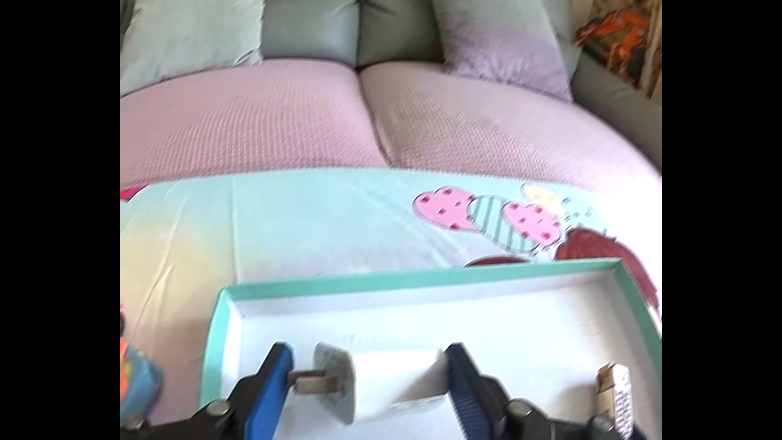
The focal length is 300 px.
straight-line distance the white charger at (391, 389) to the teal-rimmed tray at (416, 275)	8 cm
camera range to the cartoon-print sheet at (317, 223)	22 cm
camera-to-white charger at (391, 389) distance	9 cm
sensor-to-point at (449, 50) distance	62 cm
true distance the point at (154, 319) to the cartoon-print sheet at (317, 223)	14 cm
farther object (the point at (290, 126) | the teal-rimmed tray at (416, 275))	The point at (290, 126)
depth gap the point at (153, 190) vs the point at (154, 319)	9 cm
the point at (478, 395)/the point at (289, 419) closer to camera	The point at (478, 395)
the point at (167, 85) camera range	47 cm
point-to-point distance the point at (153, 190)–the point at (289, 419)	26 cm
